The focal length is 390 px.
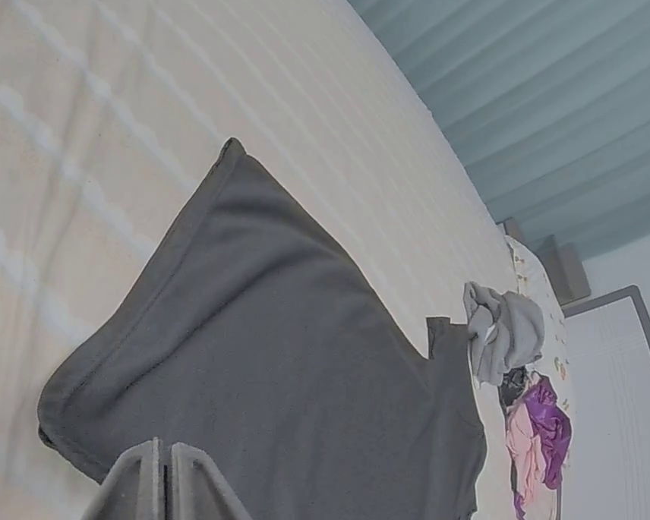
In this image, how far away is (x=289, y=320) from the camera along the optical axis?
33.5 centimetres

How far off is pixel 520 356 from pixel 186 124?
28.16 inches

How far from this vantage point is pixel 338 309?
403mm

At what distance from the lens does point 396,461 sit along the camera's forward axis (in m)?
0.41

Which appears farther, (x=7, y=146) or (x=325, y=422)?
(x=325, y=422)

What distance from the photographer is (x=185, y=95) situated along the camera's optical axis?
1.088 feet

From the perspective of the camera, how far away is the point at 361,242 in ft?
1.67

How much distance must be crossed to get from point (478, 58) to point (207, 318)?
1.68 metres

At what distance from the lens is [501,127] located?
169.9cm

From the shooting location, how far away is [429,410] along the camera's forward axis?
0.51m

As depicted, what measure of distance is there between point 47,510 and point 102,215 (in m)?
0.18

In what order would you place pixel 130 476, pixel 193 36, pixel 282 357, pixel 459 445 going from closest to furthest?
pixel 130 476
pixel 282 357
pixel 193 36
pixel 459 445

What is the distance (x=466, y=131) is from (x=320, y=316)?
161.7 cm

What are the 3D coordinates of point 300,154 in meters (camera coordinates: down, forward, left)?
(-0.123, 0.464, 0.025)

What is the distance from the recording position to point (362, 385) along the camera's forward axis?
15.79 inches

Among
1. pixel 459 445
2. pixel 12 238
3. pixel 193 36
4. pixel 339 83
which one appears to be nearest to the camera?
pixel 12 238

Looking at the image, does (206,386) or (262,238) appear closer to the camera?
(206,386)

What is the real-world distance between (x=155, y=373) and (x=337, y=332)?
0.21 meters

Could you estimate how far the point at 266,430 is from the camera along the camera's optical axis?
0.27 m

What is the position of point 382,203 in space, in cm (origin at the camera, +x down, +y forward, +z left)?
(-8.4, 61.7, -8.7)

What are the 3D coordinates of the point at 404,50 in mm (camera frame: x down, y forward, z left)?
(-828, 1563, -367)

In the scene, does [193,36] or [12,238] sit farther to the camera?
[193,36]

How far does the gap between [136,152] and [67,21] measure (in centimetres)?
13.6
